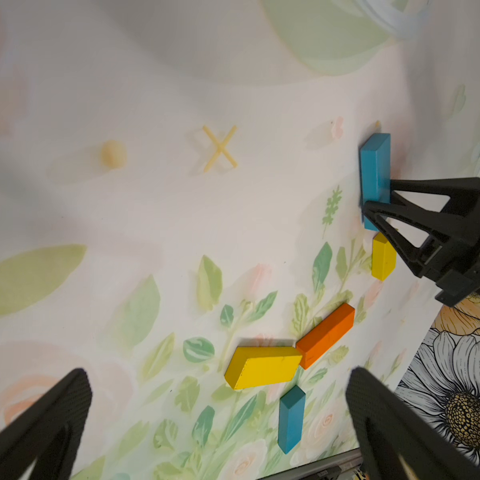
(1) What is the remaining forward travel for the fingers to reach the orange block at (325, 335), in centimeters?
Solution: Around 15.3 cm
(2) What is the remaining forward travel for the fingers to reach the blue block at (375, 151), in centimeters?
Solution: Around 17.8 cm
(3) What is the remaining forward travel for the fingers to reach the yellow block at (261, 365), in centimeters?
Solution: Around 10.1 cm
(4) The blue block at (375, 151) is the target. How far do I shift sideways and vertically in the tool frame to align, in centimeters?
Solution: Right: 13.4 cm; up: 4.2 cm
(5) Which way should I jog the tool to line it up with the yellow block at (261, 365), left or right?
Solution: Right
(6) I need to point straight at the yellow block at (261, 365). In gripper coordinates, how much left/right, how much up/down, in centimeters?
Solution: Right: 3.4 cm; down: 11.9 cm
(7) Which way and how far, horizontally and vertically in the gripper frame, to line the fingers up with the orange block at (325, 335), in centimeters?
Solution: Right: 11.2 cm; down: 13.9 cm
